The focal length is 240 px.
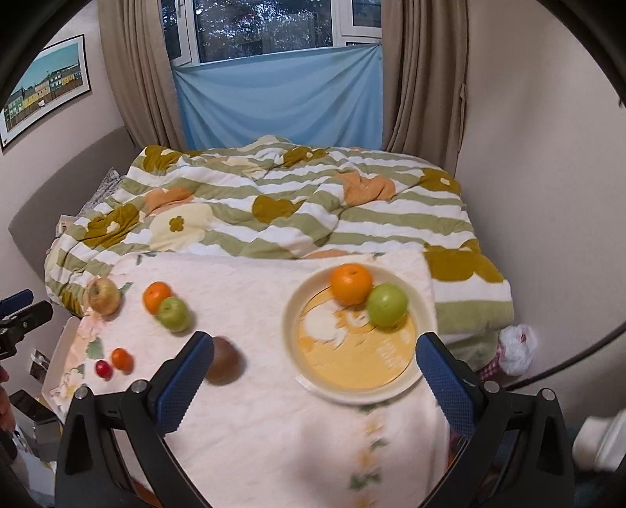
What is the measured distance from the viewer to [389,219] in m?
0.764

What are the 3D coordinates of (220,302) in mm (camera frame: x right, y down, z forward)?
(-147, 55, 356)

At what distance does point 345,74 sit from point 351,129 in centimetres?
37.3

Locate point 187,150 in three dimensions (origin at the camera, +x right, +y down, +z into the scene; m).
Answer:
(-0.872, -0.808, 1.345)

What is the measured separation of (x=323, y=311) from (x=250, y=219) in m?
0.545

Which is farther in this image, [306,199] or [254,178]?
[254,178]

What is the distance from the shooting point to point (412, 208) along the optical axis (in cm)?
77.9

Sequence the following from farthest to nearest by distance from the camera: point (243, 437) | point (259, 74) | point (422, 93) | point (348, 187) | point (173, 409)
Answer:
point (259, 74) → point (422, 93) → point (348, 187) → point (243, 437) → point (173, 409)

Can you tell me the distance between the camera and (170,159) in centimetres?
92.3

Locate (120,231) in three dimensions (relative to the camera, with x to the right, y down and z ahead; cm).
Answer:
(-88.5, -16.3, 82.8)

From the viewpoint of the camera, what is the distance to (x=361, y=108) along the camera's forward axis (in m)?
1.187

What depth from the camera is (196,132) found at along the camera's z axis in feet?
4.450

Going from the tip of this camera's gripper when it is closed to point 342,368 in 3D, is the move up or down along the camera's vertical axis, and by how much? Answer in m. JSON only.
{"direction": "down", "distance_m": 0.087}

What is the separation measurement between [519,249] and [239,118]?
164.4cm

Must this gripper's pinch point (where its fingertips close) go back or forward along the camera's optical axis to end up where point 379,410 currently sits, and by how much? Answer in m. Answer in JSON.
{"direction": "forward", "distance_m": 0.110}

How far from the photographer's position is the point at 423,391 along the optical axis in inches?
9.47

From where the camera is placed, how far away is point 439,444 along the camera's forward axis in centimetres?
19.1

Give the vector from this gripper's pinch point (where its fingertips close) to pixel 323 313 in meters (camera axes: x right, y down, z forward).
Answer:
(0.012, 0.028, 0.199)

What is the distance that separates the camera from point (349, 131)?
131.1 cm

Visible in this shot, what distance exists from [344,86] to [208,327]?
1.411 metres

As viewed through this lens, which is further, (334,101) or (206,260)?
(334,101)

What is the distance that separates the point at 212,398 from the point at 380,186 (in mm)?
845

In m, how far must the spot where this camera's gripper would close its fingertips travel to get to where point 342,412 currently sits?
0.178

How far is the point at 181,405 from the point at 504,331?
79.7cm

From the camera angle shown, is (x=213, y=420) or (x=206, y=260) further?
(x=206, y=260)

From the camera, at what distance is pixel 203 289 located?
374mm

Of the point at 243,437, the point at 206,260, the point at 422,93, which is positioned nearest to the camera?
the point at 243,437
